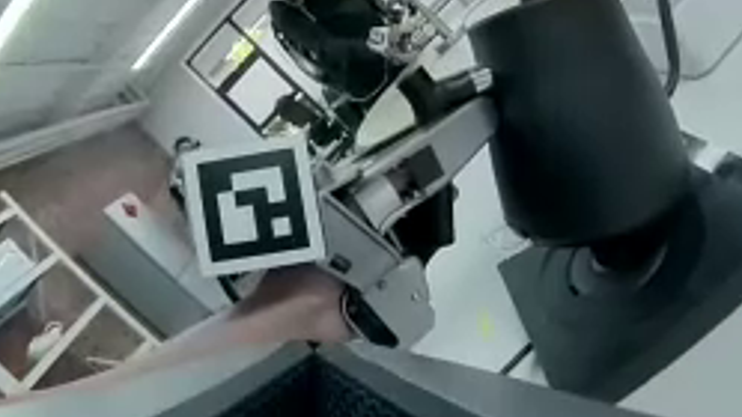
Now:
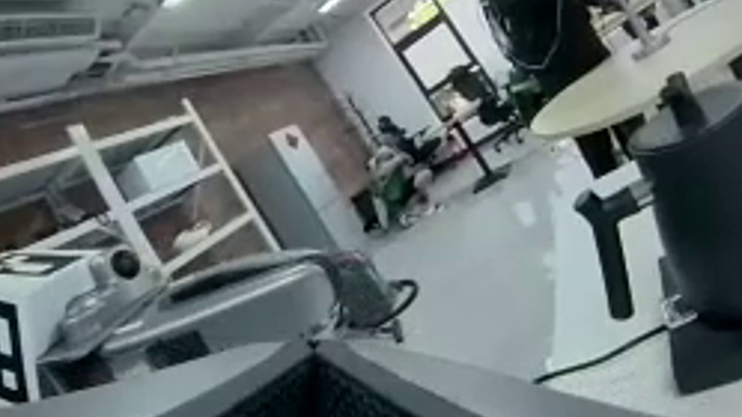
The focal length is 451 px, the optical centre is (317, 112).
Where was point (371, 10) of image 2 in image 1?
[186, 58]
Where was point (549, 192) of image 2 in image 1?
hidden
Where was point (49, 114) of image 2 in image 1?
out of view
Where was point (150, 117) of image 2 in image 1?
out of view
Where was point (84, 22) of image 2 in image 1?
out of view
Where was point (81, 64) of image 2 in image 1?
out of view
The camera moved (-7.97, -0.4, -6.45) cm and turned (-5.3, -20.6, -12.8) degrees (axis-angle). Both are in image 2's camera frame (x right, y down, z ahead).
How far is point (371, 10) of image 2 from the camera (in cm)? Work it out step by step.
Match in image 1: (186, 58)
Lens distortion: small
With the camera's turn undone = (186, 58) rotated by (5.3, 20.6, 12.8) degrees = (369, 8)
Disparity in x = 369 - 371 = -2 px, too small to triangulate
Estimated depth: about 519.2 cm
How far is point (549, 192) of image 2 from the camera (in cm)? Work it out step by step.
Match in image 1: hidden, so can't triangulate
Estimated depth: about 319.0 cm
